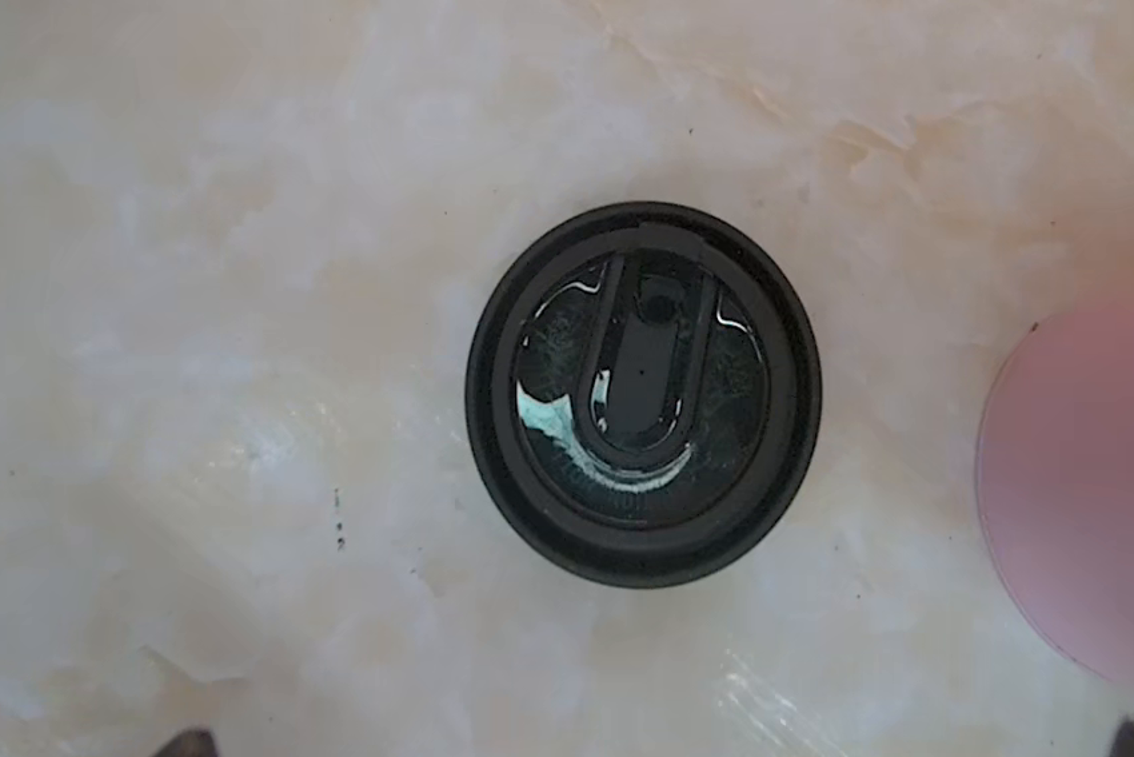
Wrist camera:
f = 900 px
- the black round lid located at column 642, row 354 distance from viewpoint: 223 millimetres
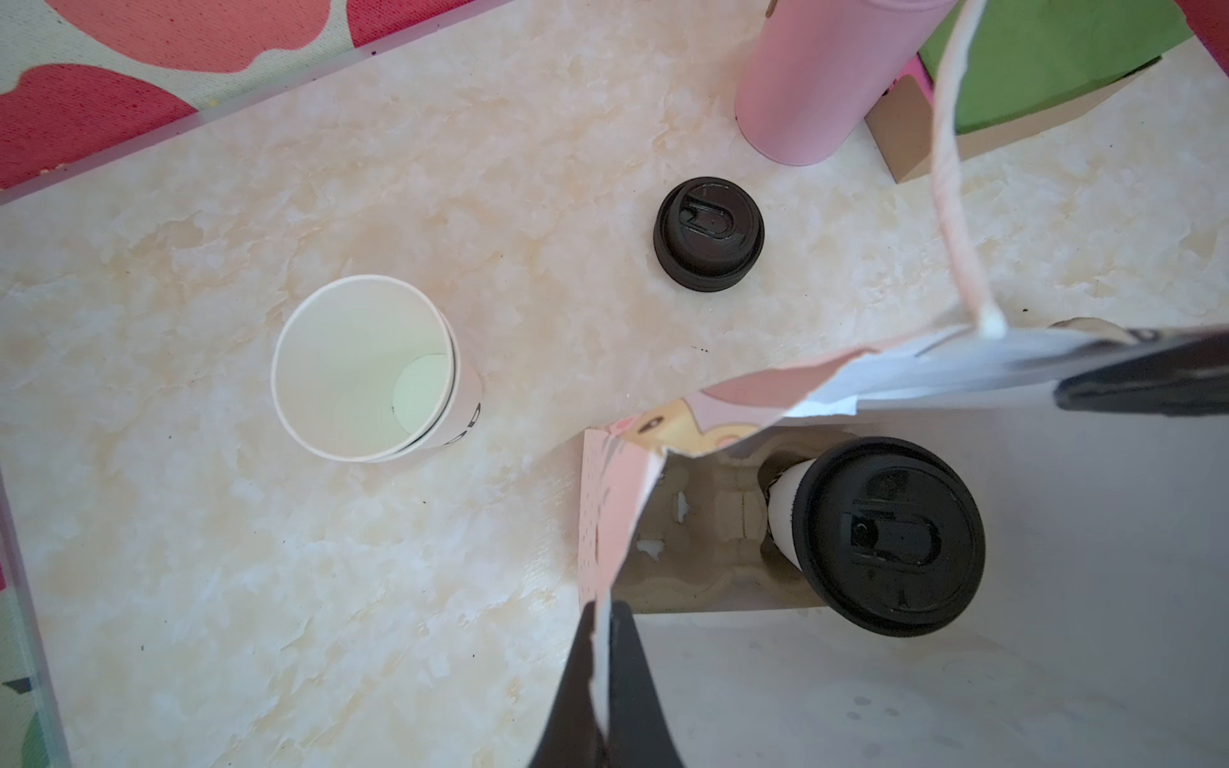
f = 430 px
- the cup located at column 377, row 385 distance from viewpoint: 293 millimetres
